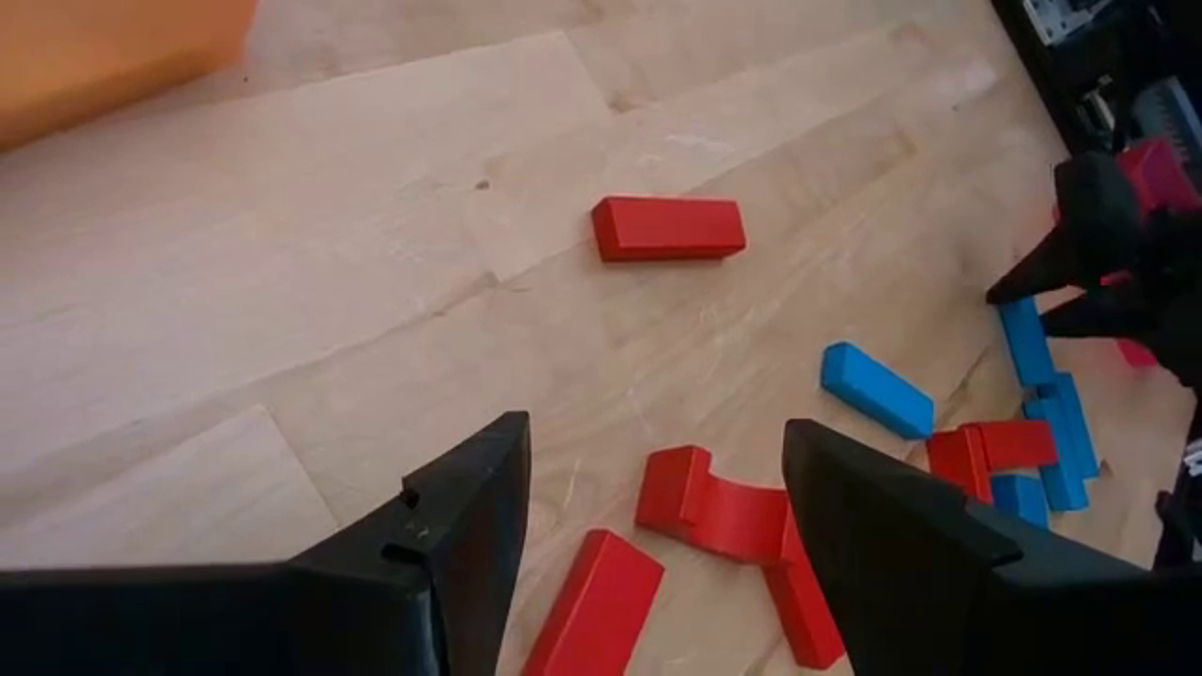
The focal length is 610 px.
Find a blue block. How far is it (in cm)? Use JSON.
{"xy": [861, 382], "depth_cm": 31.7}
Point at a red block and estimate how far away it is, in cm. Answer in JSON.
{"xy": [648, 228], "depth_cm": 26.5}
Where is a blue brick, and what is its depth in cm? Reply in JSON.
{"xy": [1020, 312], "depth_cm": 43.6}
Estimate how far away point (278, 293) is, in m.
0.196
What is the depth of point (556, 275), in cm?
25.3
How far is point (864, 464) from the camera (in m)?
0.084
